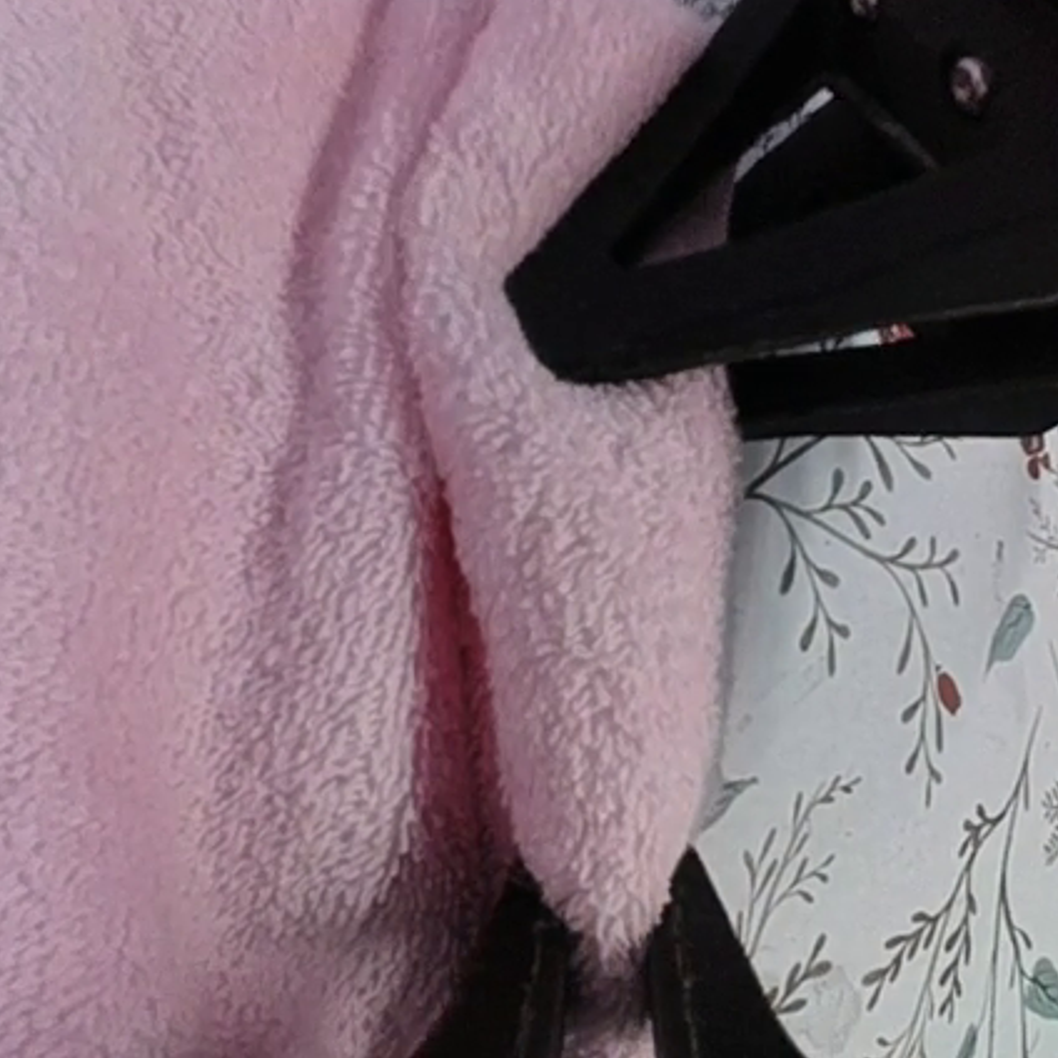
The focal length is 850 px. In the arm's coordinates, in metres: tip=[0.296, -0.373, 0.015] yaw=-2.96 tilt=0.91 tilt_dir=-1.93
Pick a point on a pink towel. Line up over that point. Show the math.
Pink towel: at (250, 610)
Where the gripper would land: (556, 863)
Error right in the image ≈ -0.042 m
Error up in the image ≈ 0.030 m
Image right, in the arm's axes = (cos(yaw), sin(yaw)) = (cos(-2.96), sin(-2.96)) = (-0.984, -0.181)
Image up, in the arm's axes = (-sin(yaw), cos(yaw)) = (0.181, -0.984)
Move = error right × image right + error up × image up = -0.042 × (-0.984, -0.181) + 0.030 × (0.181, -0.984) = (0.047, -0.022) m
Target = tip + move = (0.296, -0.373) + (0.047, -0.022) = (0.343, -0.395) m
Length of the move = √(0.047² + (-0.022)²) = 0.052 m
Lined up before moving (within 0.02 m)? 0.052 ≥ 0.02, so no
